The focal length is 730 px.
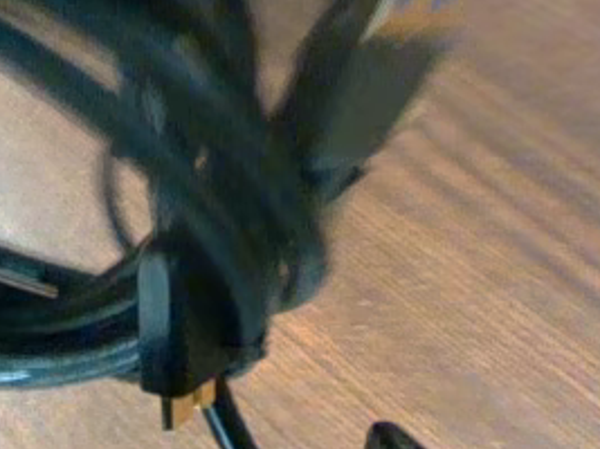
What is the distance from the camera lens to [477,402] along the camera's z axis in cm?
24.0

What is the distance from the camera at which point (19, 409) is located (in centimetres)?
25.7

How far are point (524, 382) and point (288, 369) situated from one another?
0.239 feet

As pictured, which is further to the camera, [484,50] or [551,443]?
[484,50]

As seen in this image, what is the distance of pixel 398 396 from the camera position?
0.243 metres

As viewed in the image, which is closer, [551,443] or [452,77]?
[551,443]

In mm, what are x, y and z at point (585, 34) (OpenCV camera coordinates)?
(92, -63, 254)

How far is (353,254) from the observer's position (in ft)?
0.825

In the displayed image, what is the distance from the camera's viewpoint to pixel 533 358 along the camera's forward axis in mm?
240

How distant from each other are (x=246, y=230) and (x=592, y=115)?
17.8 centimetres

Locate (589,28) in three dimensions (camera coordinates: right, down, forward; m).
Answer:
(0.093, -0.065, 0.254)

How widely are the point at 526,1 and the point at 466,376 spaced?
127 mm

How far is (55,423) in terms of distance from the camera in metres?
0.254

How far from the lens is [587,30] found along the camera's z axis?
254 millimetres

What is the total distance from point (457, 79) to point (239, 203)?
0.557 feet

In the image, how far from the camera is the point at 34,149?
272mm

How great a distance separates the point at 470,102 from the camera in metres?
0.255

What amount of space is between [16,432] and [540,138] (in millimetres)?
208

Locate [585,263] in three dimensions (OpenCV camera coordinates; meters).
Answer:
(0.087, 0.012, 0.243)

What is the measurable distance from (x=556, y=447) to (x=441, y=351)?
42 millimetres
